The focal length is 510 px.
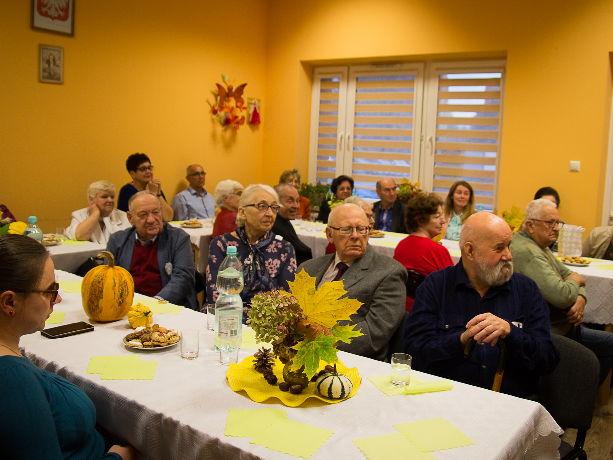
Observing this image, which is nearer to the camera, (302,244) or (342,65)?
(302,244)

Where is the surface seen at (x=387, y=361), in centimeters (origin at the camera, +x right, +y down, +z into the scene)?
(37, 61, 236)

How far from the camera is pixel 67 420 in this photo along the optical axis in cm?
133

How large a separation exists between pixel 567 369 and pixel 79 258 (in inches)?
124

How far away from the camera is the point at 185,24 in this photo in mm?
6502

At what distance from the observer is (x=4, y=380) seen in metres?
1.21

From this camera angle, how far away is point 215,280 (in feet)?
9.32

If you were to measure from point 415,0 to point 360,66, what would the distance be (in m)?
1.16

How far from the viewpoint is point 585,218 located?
568 centimetres

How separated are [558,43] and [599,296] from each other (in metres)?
3.43

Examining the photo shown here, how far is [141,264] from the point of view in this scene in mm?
3107

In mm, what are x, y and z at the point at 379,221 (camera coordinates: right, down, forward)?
(844, -97, 5981)

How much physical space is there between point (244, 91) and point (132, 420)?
21.2 feet

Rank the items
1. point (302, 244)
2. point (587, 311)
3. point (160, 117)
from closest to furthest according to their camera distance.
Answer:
point (587, 311)
point (302, 244)
point (160, 117)

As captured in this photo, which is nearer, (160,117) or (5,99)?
(5,99)

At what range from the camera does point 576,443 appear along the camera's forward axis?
6.47 ft

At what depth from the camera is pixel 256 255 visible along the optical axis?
9.61 feet

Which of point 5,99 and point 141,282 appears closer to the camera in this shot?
point 141,282

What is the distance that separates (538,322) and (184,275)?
1933 mm

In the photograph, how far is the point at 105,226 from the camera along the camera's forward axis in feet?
14.2

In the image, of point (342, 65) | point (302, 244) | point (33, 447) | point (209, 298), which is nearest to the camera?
point (33, 447)

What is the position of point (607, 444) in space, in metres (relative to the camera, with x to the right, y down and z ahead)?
(1.75, 1.25, 3.01)

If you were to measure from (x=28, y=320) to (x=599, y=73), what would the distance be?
19.8 feet
